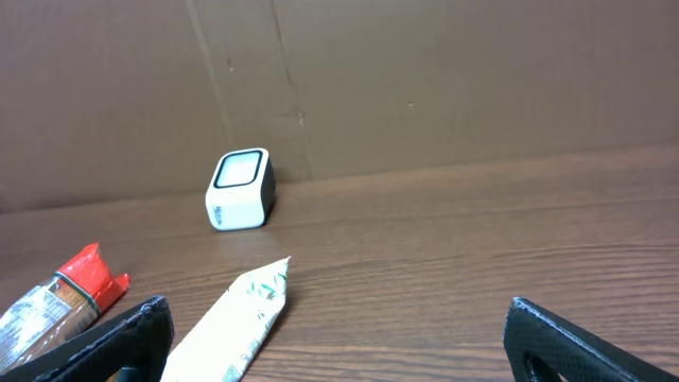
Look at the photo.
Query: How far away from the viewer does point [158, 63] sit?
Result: ~60.5 centimetres
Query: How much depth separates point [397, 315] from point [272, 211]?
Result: ~24.3 centimetres
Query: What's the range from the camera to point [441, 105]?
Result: ~56.1 centimetres
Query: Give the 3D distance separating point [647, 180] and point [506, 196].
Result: ~17.5 centimetres
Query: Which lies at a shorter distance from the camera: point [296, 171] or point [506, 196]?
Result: point [506, 196]
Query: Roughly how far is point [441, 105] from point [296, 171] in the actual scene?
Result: ~28.6 centimetres
